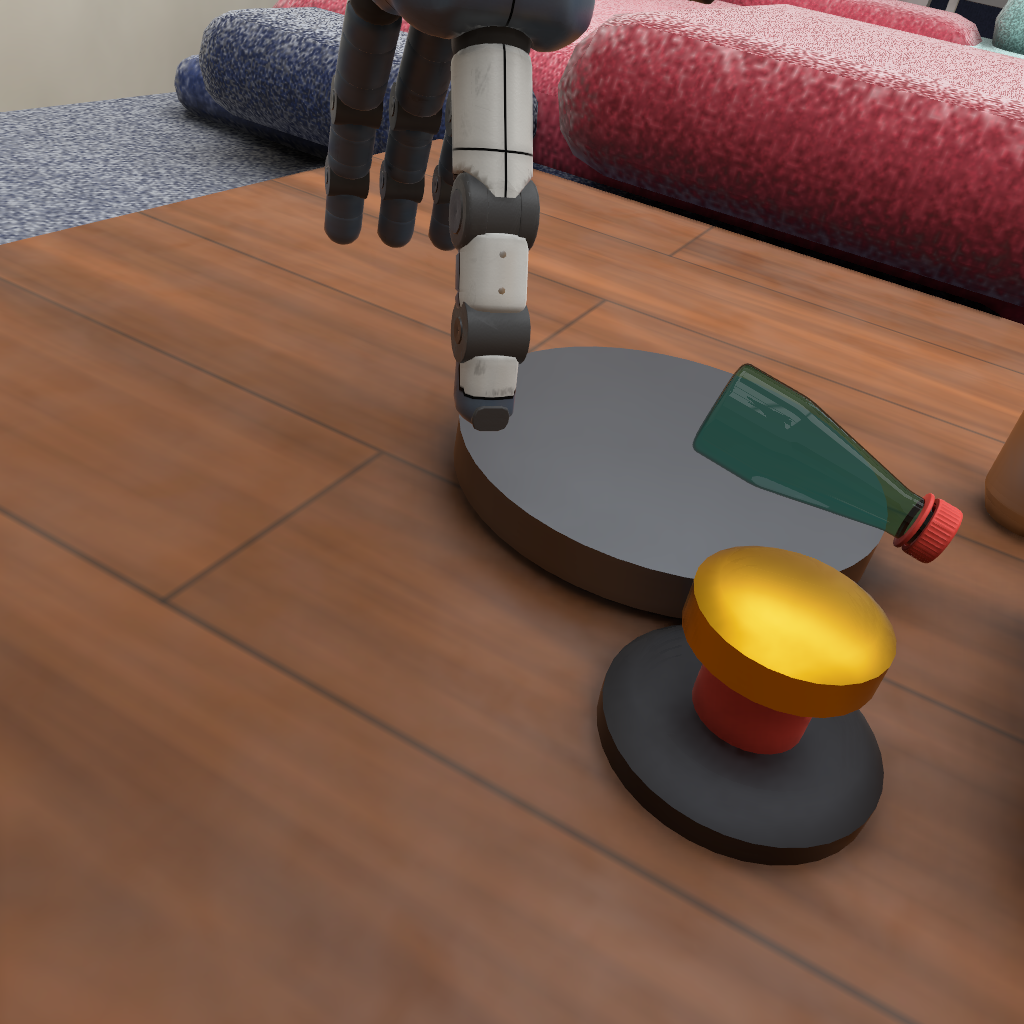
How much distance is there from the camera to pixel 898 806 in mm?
266

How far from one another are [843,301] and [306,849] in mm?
550

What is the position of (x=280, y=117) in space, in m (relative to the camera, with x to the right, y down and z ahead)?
(-0.261, -0.445, 1.014)

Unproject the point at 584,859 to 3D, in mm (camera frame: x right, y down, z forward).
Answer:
(19, 90, 234)

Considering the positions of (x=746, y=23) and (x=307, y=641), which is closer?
(x=307, y=641)

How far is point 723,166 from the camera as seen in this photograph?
32.68 inches

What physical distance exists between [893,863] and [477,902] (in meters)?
0.118

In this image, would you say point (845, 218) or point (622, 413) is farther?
point (845, 218)

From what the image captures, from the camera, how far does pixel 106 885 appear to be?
0.207 meters

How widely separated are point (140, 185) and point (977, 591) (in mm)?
949

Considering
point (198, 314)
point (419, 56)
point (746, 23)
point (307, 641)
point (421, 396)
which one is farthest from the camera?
point (746, 23)

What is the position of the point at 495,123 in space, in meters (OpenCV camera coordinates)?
(-0.005, -0.109, 0.252)

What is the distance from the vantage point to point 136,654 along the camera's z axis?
26.4 cm

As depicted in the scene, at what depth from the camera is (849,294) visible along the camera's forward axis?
0.648 meters

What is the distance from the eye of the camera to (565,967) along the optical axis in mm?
209

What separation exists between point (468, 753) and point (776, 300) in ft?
1.499

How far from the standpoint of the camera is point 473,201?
252 millimetres

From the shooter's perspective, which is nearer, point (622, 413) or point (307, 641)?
point (307, 641)

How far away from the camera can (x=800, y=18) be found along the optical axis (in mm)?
1104

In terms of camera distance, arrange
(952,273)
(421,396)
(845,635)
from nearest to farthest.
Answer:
(845,635)
(421,396)
(952,273)

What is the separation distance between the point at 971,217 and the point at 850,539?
1.798 ft

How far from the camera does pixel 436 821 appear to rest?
23.5cm

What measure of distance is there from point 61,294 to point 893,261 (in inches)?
27.52
